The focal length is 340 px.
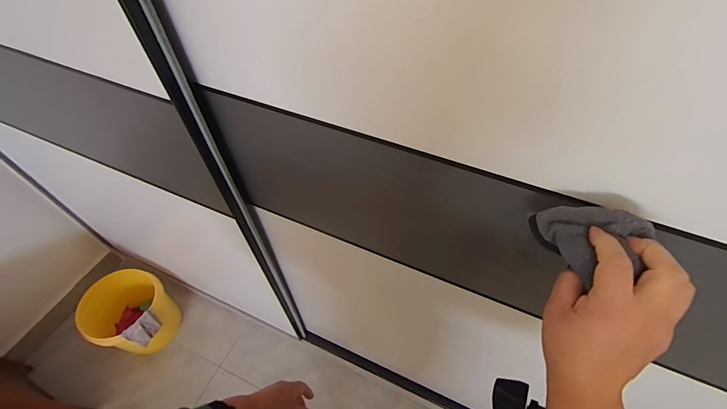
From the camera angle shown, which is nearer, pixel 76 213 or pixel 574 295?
pixel 574 295

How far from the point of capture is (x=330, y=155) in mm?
688

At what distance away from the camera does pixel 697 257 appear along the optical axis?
52.6 cm

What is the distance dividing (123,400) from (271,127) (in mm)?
1127

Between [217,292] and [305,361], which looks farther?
[217,292]

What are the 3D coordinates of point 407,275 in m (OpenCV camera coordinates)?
(0.148, 0.236, 1.131)

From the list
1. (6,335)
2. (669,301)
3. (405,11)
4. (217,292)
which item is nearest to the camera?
(669,301)

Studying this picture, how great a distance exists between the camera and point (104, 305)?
113.3 cm

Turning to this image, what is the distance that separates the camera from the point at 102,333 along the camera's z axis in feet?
3.882

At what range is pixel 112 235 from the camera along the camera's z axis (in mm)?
1465

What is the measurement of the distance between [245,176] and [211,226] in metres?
1.192

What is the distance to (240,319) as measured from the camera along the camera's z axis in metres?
1.308

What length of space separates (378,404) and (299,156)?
3.120ft

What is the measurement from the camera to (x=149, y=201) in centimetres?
148.4

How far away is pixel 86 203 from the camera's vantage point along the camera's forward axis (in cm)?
138.4

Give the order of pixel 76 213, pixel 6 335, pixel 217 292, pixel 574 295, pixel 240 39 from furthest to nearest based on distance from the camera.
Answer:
pixel 217 292, pixel 76 213, pixel 6 335, pixel 240 39, pixel 574 295

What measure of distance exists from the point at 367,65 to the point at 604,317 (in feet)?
1.563

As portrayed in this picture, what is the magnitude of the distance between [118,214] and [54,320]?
0.448 metres

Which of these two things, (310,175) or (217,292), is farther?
(217,292)

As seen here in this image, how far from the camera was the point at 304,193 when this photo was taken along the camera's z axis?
2.265ft

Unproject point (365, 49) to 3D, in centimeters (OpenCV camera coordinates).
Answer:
(0.3, -25.2, 55.2)

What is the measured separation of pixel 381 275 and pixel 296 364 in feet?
1.608

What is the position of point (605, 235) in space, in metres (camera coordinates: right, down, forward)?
(0.198, 0.026, 0.277)
